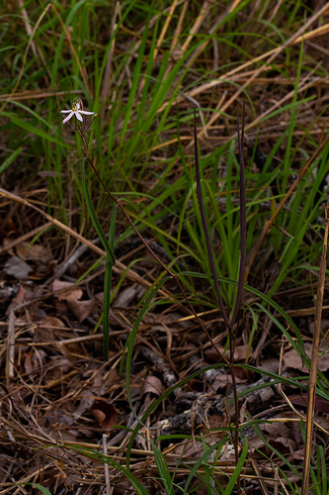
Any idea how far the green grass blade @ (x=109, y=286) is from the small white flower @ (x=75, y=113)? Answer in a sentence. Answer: I get 9 centimeters.
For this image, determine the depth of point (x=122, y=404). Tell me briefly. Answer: Roughly 46 centimeters from the viewpoint.
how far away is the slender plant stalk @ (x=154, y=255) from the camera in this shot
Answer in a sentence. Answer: That's 30 centimeters.
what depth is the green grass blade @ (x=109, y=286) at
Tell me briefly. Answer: About 31 centimeters.
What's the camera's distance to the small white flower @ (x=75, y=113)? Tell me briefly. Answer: 29 centimeters.
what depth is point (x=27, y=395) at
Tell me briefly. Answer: Close to 46 centimeters.
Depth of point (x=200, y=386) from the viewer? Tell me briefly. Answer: 46 centimeters, roughly.
